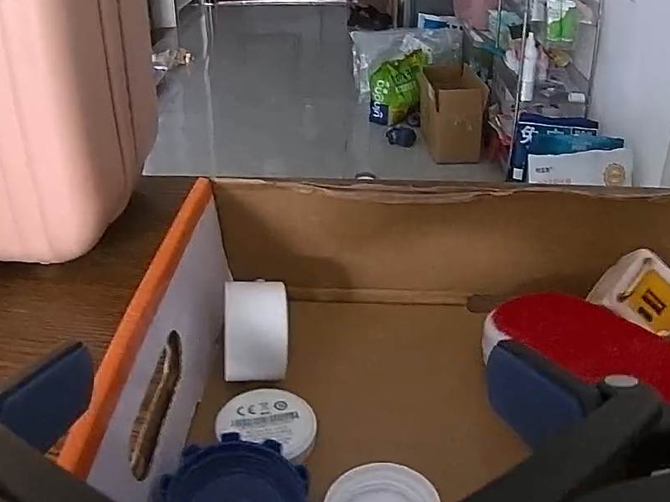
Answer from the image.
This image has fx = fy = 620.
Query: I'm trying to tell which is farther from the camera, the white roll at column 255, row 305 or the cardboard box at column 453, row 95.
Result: I think the cardboard box.
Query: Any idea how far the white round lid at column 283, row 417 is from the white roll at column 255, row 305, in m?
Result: It comes to 0.048 metres.
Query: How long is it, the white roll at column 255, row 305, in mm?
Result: It's 42 millimetres long.
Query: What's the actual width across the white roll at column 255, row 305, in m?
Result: 0.026 metres or so.
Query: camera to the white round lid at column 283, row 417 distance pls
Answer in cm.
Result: 24.1 centimetres from the camera.
